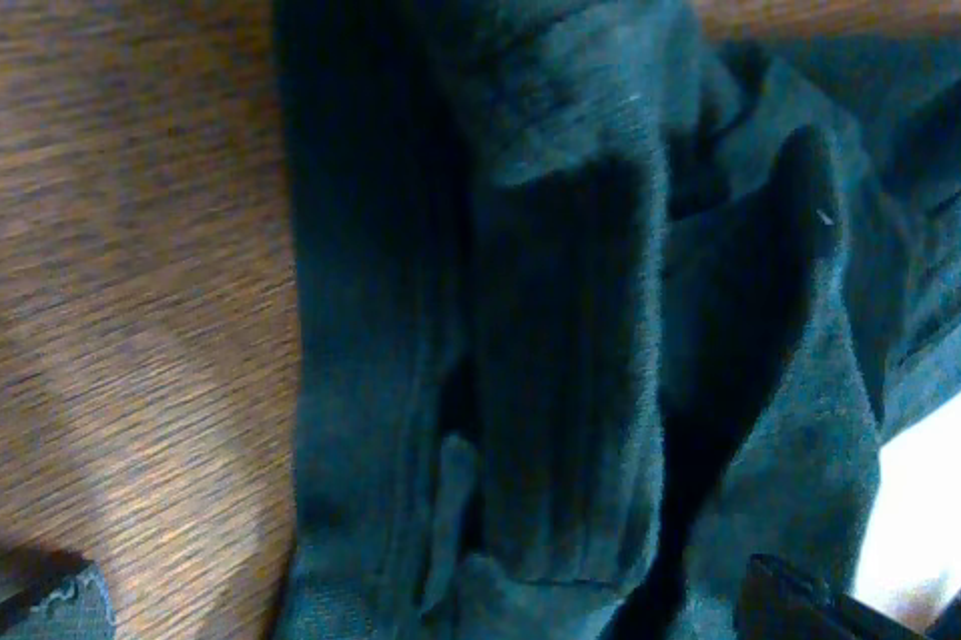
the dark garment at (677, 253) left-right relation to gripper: right
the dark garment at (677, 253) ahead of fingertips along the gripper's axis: 4.9 cm
